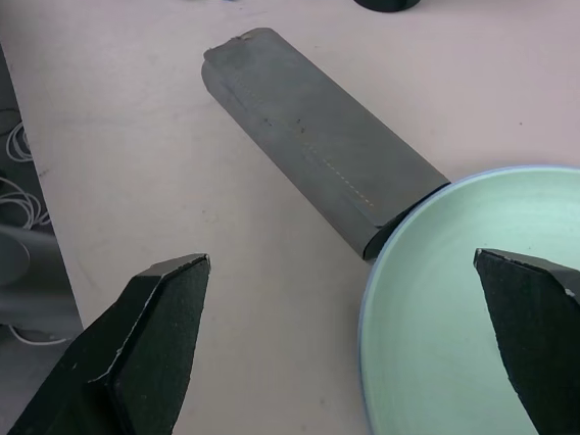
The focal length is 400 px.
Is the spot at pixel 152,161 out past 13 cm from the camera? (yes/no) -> Yes.
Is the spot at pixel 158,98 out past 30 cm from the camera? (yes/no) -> No.
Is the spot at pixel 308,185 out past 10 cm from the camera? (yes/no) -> Yes.
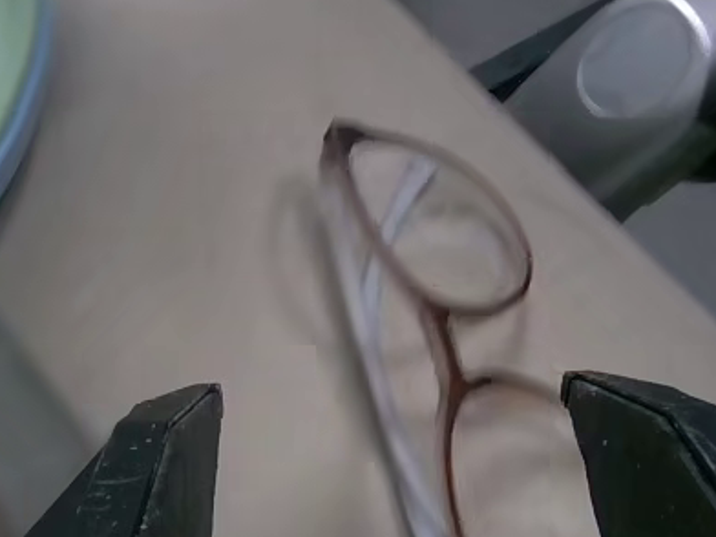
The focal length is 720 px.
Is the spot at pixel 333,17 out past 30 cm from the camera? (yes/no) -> No.
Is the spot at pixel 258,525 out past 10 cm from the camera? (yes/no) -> Yes.
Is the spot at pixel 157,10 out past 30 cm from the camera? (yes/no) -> No.
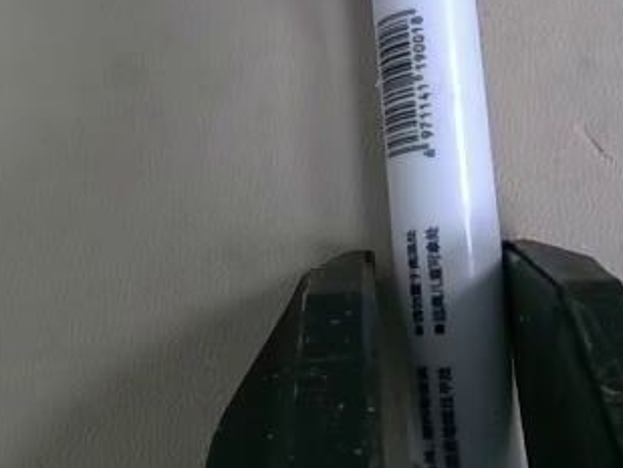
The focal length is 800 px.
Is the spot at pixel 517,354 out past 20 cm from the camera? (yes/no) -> No.
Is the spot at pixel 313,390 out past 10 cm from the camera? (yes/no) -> No.
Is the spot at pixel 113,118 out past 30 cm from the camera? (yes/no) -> No.
